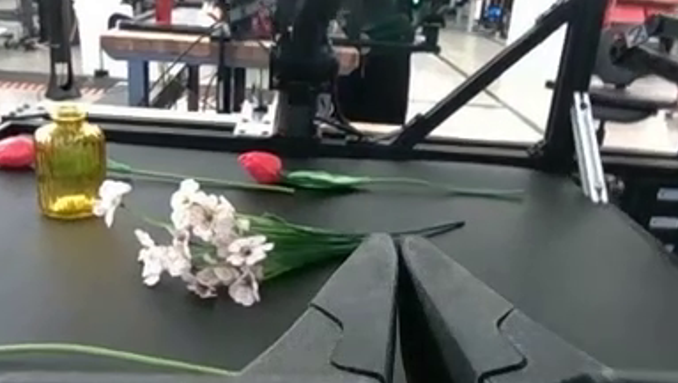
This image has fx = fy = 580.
Of the spot at pixel (153, 91) and the spot at pixel (501, 311), the more distant from the viewpoint is the spot at pixel (153, 91).
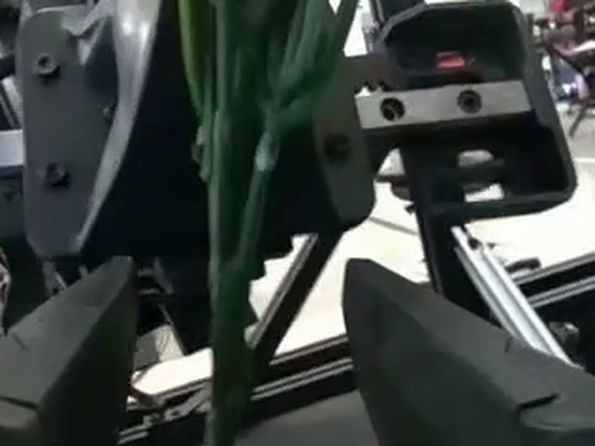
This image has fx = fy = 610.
Of the spot at pixel (539, 78) and the spot at pixel (81, 228), the more distant from the viewpoint is the spot at pixel (539, 78).
